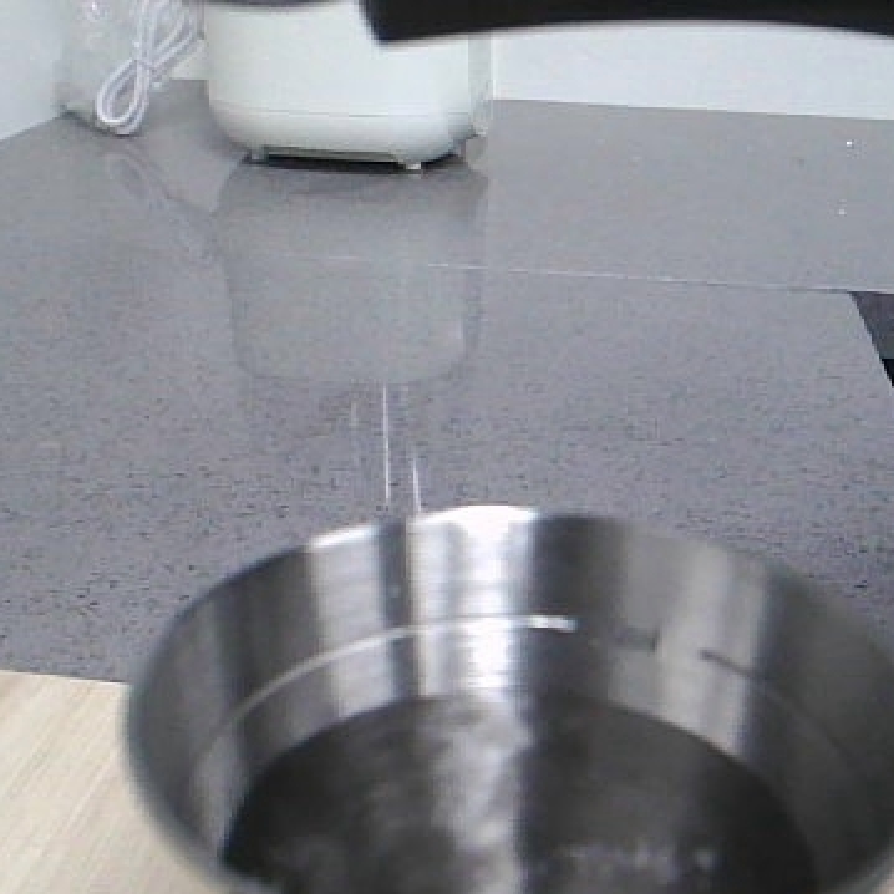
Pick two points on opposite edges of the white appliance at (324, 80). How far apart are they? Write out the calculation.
Real size ≈ 20.6 cm
Endpoints: (211, 73), (487, 91)
Size in pixels = √((487 − 211)² + (91 − 73)²) = 277 px
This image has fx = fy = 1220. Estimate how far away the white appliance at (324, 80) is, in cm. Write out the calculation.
Depth = focal length × real size ÷ size in pixels = 1220 × 20.6 ÷ 277 = 90.7 cm
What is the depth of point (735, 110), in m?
1.232
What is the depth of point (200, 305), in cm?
65.4
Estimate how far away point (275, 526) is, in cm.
44.3
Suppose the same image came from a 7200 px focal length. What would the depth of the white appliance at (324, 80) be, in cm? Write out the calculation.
Depth = focal length × real size ÷ size in pixels = 7200 × 20.6 ÷ 277 = 535.5 cm
